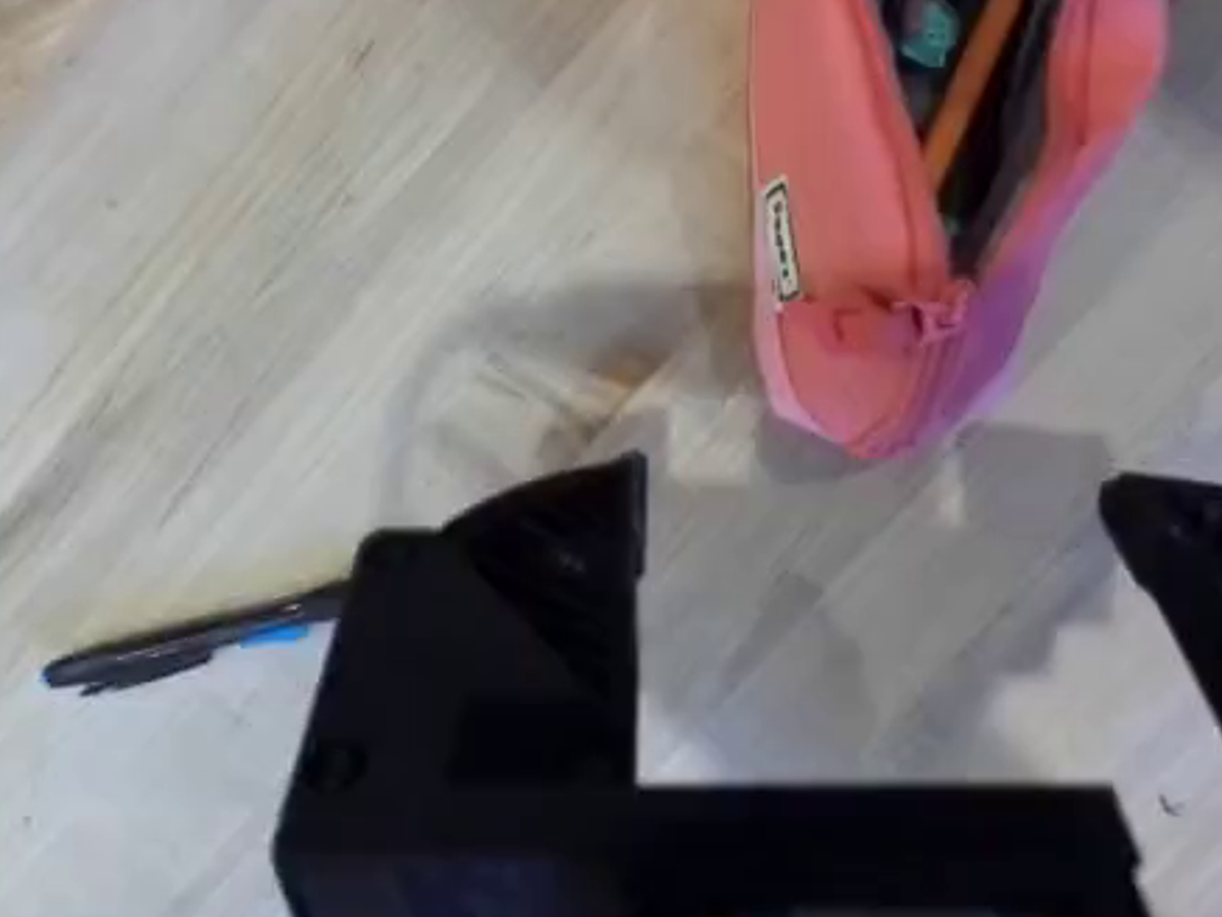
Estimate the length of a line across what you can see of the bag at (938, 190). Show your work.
Actual span ~ 8.8 cm
Endpoints: (756, 190), (1086, 190)
Apparent span = 1086 - 756 = 330 px
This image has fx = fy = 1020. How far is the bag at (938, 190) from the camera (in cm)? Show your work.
Distance from the camera = focal length * actual span / apparent span = 1020 * 8.8 / 330 = 27.2 cm
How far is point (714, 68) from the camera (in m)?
0.340
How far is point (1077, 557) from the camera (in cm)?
33.5
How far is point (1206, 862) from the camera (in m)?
0.334
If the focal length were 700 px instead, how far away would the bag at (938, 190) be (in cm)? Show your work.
Distance from the camera = focal length * actual span / apparent span = 700 * 8.8 / 330 = 18.7 cm
